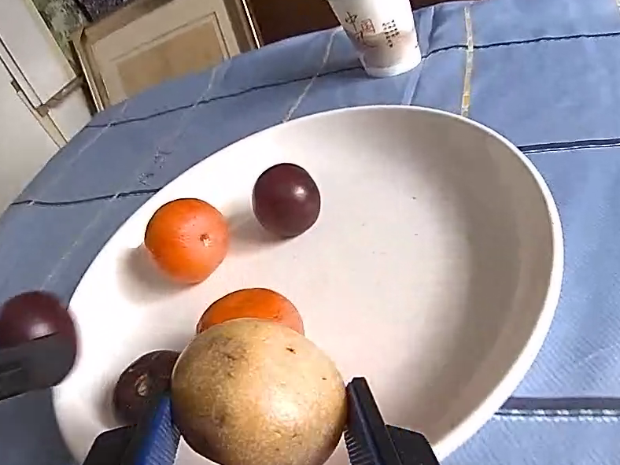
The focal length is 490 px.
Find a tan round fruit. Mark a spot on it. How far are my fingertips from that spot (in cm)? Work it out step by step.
Where the fingertips would meet: at (268, 401), depth ≈ 12.9 cm
Tan round fruit: at (261, 401), depth ≈ 10.5 cm
Forward = object depth - fingertip depth = 10.5 - 12.9 = -2.4 cm
Right of the fingertips ≈ -0.2 cm
Down from the fingertips ≈ -0.7 cm
Total distance = sqrt(forward^2 + right^2 + down^2) = sqrt((-2.4)^2 + (-0.2)^2 + (-0.7)^2) = 2.5 cm
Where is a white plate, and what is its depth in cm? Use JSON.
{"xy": [481, 220], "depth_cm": 21.3}
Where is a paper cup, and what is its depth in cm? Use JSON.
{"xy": [375, 21], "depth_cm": 34.8}
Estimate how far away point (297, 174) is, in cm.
25.7
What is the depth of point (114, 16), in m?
1.350
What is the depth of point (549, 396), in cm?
15.4
